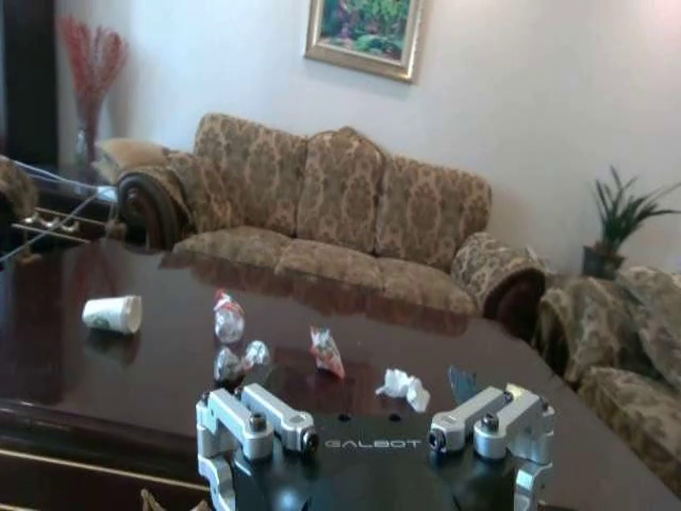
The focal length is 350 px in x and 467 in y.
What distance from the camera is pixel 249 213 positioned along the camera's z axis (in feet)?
7.85

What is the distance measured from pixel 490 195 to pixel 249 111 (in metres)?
1.85

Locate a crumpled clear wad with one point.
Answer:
(260, 352)

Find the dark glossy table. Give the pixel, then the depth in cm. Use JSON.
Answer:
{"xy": [118, 367], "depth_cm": 74.0}

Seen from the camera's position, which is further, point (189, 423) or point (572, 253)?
point (572, 253)

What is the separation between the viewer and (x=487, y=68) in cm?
261.4

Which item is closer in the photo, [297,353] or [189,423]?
[189,423]

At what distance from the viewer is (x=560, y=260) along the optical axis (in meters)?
2.82

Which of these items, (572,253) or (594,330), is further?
(572,253)

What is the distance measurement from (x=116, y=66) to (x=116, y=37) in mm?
153

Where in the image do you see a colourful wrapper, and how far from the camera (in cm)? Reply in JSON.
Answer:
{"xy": [327, 350], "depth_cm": 88.0}

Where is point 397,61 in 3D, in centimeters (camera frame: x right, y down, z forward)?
(40.1, -112.1, 260.9)

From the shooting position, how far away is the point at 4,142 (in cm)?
228.3

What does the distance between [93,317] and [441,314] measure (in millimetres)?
1204

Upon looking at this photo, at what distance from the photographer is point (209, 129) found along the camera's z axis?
2389mm

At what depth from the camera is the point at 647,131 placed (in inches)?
104.88

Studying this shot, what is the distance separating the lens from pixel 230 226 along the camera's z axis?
2192mm

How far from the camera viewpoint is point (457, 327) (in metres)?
1.37

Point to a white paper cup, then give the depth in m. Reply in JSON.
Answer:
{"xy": [113, 313], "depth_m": 0.824}

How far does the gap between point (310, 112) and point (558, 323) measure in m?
1.97

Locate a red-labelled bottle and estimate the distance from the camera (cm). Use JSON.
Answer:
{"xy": [229, 316], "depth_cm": 92.4}

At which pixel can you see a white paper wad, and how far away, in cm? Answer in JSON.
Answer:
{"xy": [403, 386], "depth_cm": 84.6}

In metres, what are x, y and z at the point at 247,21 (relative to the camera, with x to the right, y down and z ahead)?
(-0.723, -1.326, 2.568)
